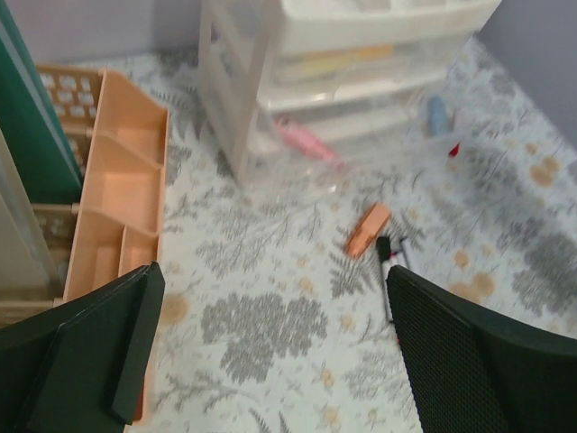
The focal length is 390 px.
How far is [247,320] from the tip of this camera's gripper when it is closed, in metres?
0.259

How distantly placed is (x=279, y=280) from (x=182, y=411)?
15.8 cm

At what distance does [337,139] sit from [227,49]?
0.500 feet

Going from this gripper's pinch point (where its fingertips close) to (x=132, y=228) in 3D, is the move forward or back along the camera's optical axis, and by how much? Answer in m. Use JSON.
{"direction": "forward", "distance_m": 0.196}

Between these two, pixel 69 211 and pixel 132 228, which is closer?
pixel 69 211

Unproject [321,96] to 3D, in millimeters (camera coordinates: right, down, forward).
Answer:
(31, -113, 368)

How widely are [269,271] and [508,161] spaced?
1.411 ft

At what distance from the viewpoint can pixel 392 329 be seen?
42.4cm

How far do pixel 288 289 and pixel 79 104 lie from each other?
30.6 centimetres

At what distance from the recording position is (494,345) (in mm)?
75

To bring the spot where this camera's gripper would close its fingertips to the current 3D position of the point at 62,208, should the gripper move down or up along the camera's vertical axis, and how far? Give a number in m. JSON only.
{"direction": "up", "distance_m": 0.027}

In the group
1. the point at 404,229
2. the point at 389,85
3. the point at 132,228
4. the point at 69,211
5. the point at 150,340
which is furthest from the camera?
the point at 404,229

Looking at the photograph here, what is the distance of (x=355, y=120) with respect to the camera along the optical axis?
45.8 centimetres

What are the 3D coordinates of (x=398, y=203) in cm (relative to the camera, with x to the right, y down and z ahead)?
(14.4, -1.7, 51.1)

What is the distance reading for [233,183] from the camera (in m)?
0.466

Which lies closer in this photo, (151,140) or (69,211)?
(69,211)

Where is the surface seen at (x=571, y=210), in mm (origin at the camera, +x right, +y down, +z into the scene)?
(421, -9, 584)

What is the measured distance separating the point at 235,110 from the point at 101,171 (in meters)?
0.148

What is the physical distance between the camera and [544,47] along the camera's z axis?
2.345 ft

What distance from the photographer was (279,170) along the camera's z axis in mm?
455

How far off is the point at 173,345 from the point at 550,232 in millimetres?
524

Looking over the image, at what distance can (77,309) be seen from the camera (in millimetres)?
94

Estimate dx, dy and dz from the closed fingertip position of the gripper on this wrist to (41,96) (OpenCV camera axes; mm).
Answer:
(-154, -98, 97)

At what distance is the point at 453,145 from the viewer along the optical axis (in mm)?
588

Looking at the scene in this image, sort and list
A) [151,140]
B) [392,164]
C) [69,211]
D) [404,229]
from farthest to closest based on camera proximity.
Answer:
1. [392,164]
2. [404,229]
3. [151,140]
4. [69,211]

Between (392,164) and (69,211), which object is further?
(392,164)

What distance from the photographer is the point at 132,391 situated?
0.380ft
